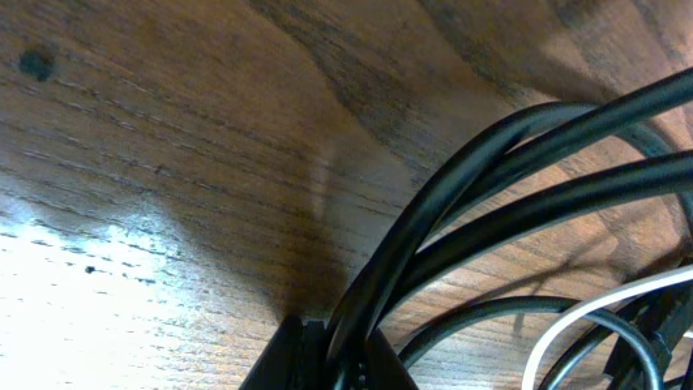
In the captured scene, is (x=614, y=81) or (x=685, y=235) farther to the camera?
(x=685, y=235)

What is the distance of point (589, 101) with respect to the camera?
83 mm

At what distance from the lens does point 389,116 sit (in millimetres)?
69

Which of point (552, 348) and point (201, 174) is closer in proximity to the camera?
point (201, 174)

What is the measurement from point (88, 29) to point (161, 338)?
60 millimetres

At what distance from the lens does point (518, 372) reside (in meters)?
0.158

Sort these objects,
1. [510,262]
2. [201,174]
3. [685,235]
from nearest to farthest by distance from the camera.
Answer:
[201,174] < [510,262] < [685,235]

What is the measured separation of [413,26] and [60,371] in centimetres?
8.9

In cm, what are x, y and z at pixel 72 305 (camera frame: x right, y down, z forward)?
(-4.7, 1.9, 7.1)

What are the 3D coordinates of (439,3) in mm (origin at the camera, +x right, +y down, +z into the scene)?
(13, -27, 60)

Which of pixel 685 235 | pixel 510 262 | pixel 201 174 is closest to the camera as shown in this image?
pixel 201 174

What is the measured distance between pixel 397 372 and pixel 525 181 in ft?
0.160

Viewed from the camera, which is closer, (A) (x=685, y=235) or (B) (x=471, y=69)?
(B) (x=471, y=69)

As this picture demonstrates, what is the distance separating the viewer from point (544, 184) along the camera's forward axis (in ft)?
0.310

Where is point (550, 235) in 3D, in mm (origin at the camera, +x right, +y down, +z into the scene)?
(51, 10, 108)

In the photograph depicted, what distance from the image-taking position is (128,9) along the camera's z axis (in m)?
0.048

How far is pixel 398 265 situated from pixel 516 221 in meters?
0.023

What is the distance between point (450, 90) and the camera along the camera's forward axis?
0.231 ft

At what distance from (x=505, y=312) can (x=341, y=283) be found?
0.053 metres

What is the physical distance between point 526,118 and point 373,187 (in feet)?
0.098

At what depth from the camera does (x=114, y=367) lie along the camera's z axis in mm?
84

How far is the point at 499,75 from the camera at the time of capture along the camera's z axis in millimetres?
72

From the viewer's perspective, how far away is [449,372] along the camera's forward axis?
0.451 ft
